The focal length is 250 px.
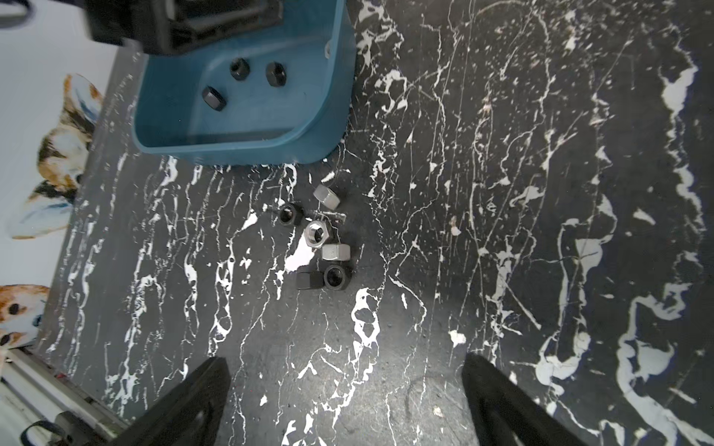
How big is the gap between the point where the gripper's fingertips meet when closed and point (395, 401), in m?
0.126

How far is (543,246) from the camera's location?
0.561ft

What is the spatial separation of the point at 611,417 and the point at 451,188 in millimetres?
160

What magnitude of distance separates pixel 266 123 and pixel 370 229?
6.79 inches

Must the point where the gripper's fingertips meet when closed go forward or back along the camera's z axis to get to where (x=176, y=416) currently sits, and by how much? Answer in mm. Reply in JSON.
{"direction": "back", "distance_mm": 29}

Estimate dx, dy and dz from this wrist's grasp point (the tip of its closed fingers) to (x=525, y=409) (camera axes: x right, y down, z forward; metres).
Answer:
(0.049, -0.003, -0.026)

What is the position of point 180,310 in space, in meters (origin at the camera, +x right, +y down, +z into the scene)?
(-0.193, 0.092, 0.291)

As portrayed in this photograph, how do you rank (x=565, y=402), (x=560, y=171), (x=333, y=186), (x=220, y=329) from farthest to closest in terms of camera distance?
(x=220, y=329) → (x=333, y=186) → (x=560, y=171) → (x=565, y=402)

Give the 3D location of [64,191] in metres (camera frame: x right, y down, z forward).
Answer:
(-0.533, -0.062, 0.469)

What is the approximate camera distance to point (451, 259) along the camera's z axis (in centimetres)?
19.1

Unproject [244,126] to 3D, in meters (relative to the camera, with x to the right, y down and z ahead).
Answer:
(-0.123, -0.111, 0.299)

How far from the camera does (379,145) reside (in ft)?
0.754

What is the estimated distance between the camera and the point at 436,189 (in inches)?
8.05

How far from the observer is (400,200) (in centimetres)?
21.4

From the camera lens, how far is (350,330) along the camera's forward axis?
212mm

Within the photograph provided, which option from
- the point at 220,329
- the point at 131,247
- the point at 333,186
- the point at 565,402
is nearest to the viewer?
the point at 565,402

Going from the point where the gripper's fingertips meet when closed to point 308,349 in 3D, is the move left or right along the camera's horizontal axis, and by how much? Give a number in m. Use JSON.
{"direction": "left", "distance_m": 0.035}

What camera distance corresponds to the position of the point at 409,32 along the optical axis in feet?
0.780

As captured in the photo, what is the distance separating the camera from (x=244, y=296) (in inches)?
10.22

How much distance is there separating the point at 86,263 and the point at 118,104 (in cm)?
25.1

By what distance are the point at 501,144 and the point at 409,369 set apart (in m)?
0.175

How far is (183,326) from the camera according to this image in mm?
285

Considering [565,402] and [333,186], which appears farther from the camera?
[333,186]

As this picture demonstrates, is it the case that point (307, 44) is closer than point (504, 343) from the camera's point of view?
No

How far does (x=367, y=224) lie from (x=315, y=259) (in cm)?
5.8

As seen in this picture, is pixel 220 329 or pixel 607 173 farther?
pixel 220 329

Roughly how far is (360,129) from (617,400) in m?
0.252
